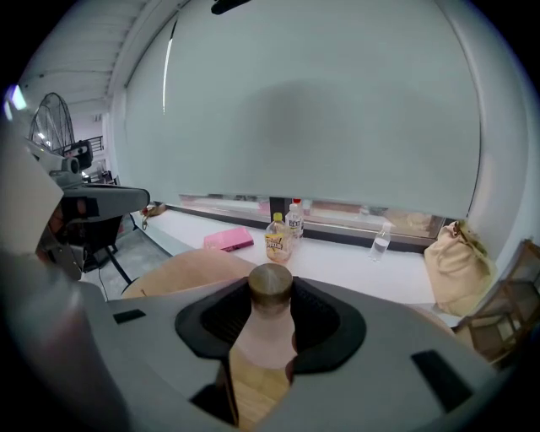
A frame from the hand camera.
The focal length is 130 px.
[request] Tell me how much more distant the point at x=310, y=202 is than the point at x=245, y=186. Answer in a sentence.
[reply] Taking the point at x=245, y=186 as the reference, the point at x=310, y=202 is farther away by 17.8 centimeters.
[request] how far the point at x=245, y=186 from the point at x=296, y=235
Answer in a sentence.
[reply] A straight line from the point at x=245, y=186 to the point at x=296, y=235 would be 32.3 centimeters long.
[request] Say the depth of the point at x=341, y=131. Answer in a sentence.
[reply] From where the picture was taken, the point at x=341, y=131 is about 35.1 centimeters away.
[request] Is the point at x=306, y=254 farther from the camera than the point at x=361, y=280?
[reply] Yes.
[request] Looking at this photo, what's the depth of the point at x=296, y=235? Answer in a sentence.
[reply] From the viewpoint of this photo, the point at x=296, y=235 is 52.5 centimeters away.
